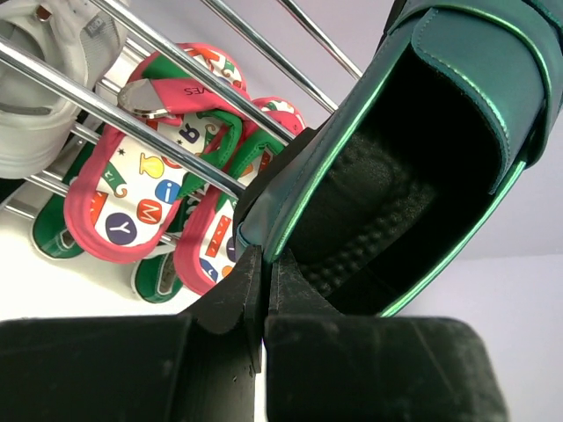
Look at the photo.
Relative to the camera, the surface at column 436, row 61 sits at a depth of 11.4 cm.
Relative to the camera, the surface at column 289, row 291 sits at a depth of 9.3 cm.
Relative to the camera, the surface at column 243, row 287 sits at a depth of 9.6 cm.
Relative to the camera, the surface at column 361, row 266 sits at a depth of 18.8 cm.
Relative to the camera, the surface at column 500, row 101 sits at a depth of 11.3 cm.
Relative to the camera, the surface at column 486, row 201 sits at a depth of 15.9 cm.
